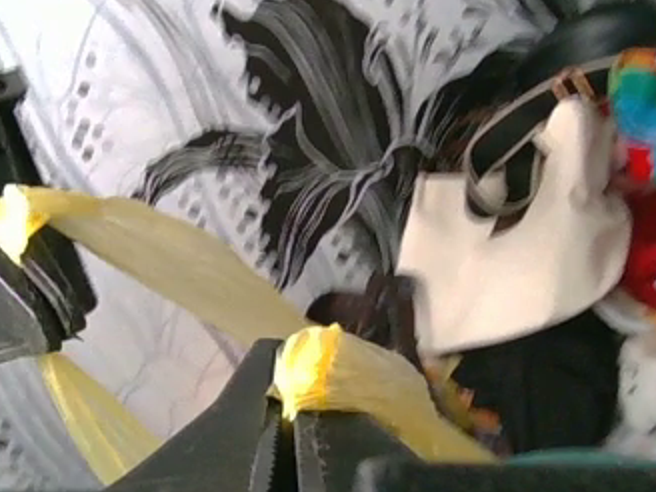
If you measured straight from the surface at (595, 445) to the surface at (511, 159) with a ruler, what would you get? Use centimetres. about 29.3 centimetres
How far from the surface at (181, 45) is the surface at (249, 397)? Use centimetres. about 72.2 centimetres
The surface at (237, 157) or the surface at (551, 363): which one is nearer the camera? the surface at (551, 363)
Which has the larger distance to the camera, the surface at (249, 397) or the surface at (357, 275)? the surface at (357, 275)
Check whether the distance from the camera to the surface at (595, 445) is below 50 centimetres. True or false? false
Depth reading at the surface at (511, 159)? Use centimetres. about 81.5 centimetres
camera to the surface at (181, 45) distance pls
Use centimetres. about 78.1 centimetres
